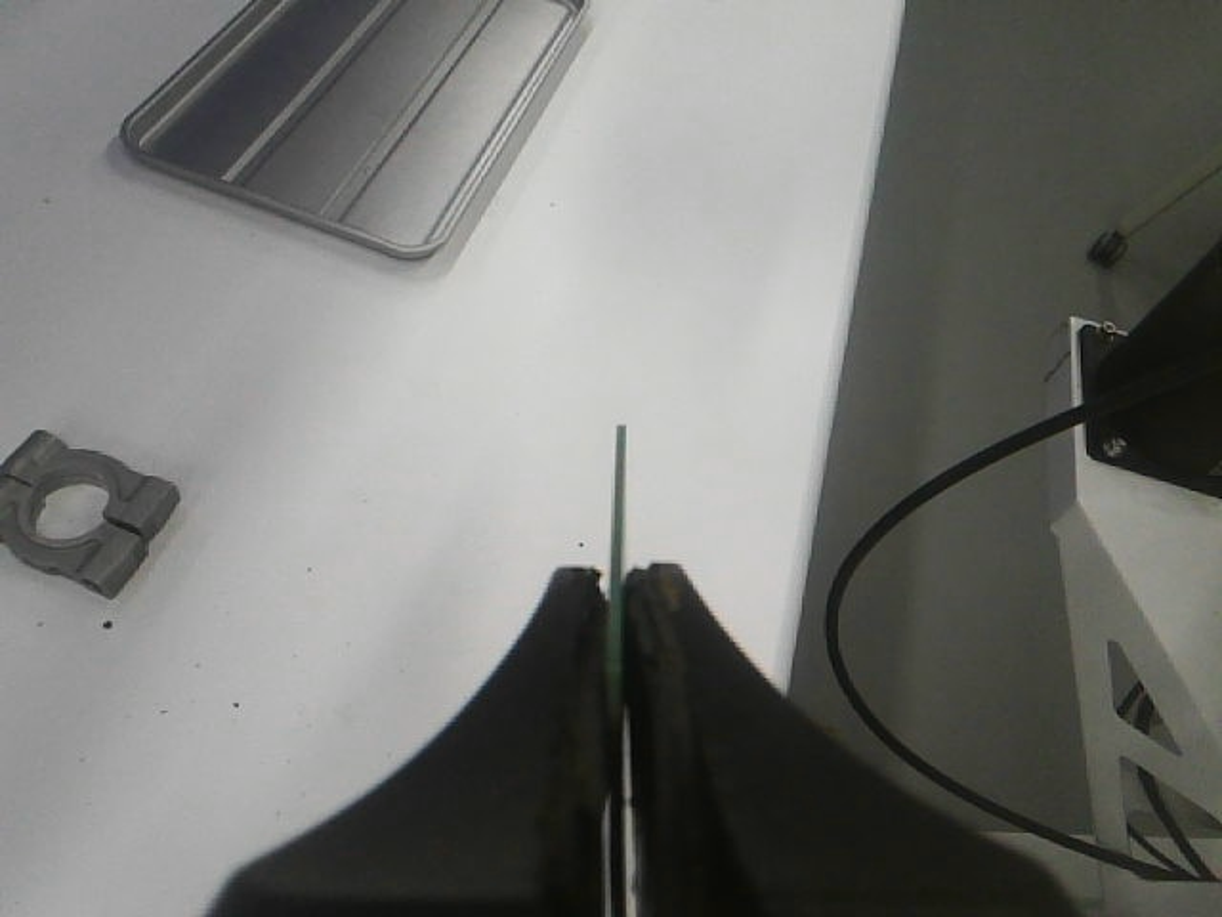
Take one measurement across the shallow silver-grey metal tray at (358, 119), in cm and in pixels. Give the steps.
Physical size ~ 17.1 cm
Edges: (123, 128), (514, 128)
Size in the image = 514 - 123 = 391 px
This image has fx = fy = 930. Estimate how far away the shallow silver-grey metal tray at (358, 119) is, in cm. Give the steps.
Depth = focal length * physical size / size in the image = 930 * 17.1 / 391 = 40.7 cm
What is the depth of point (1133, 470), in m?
0.411
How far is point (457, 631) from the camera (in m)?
0.312
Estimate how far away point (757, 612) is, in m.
0.338
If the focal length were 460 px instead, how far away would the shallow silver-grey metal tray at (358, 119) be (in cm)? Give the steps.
Depth = focal length * physical size / size in the image = 460 * 17.1 / 391 = 20.1 cm
